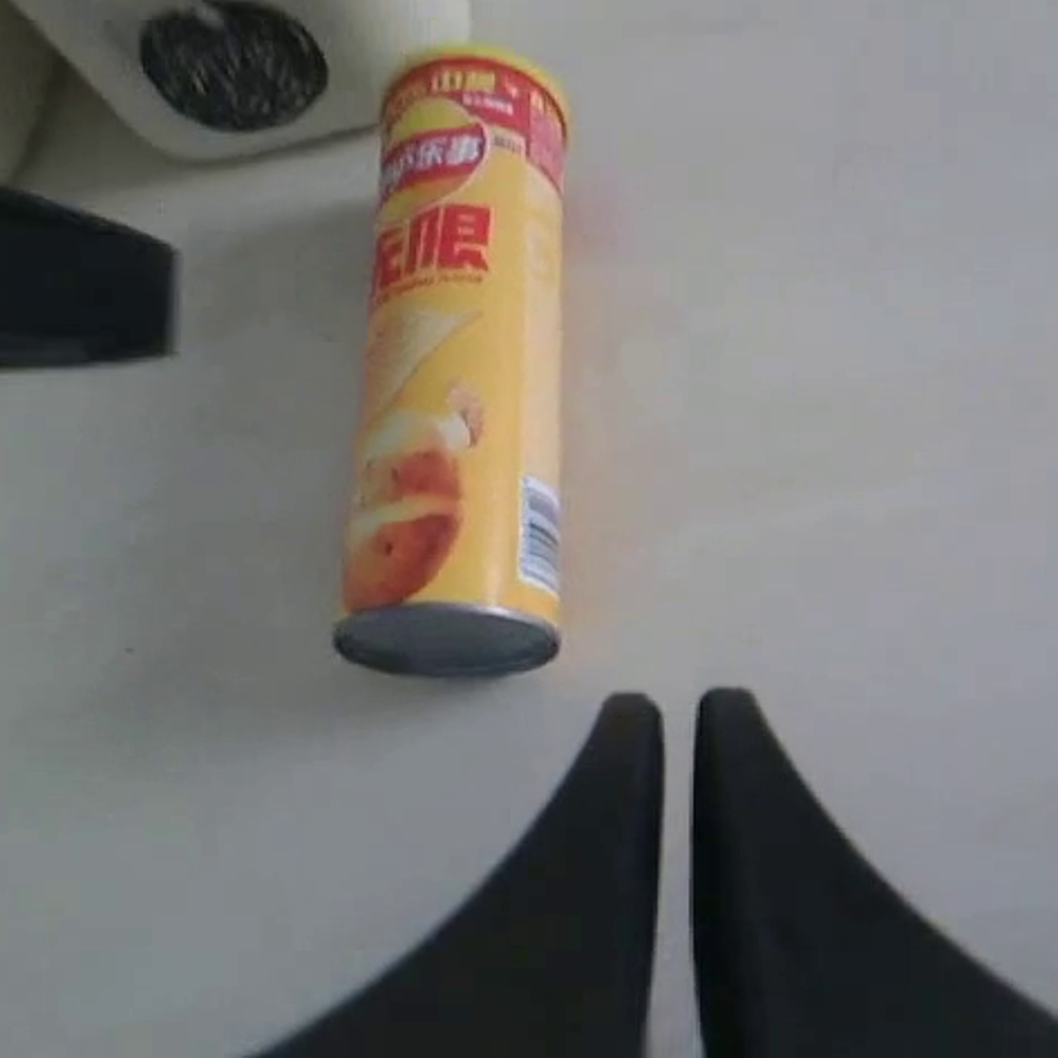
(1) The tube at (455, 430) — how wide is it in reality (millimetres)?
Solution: 61 millimetres
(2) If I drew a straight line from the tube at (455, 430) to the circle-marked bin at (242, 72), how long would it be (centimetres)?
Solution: 20.2 centimetres
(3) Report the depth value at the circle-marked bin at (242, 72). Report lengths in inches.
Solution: 17.0 inches
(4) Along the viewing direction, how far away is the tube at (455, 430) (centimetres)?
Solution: 33.1 centimetres
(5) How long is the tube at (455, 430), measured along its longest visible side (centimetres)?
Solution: 21.9 centimetres
